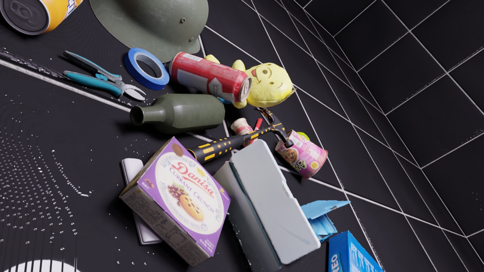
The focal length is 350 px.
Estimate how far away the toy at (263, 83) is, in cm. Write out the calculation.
Edge pixels: (233, 63), (295, 89)
Actual size across the view ≈ 15.9 cm
Size in the image = √((295 − 233)² + (89 − 63)²) = 67 px
Distance from the camera = focal length × actual size / size in the image = 350 × 15.9 / 67 = 83.1 cm
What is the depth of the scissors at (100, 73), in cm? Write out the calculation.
Edge pixels: (65, 57), (144, 92)
Actual size across the view ≈ 14.4 cm
Size in the image = √((144 − 65)² + (92 − 57)²) = 86 px
Distance from the camera = focal length × actual size / size in the image = 350 × 14.4 / 86 = 58.6 cm
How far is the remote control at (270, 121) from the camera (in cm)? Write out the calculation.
Edge pixels: (256, 106), (284, 143)
Actual size across the view ≈ 13.2 cm
Size in the image = √((284 − 256)² + (143 − 106)²) = 46 px
Distance from the camera = focal length × actual size / size in the image = 350 × 13.2 / 46 = 100.4 cm
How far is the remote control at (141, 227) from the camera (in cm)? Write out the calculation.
Edge pixels: (130, 158), (152, 244)
Actual size across the view ≈ 12.6 cm
Size in the image = √((152 − 130)² + (244 − 158)²) = 89 px
Distance from the camera = focal length × actual size / size in the image = 350 × 12.6 / 89 = 49.6 cm
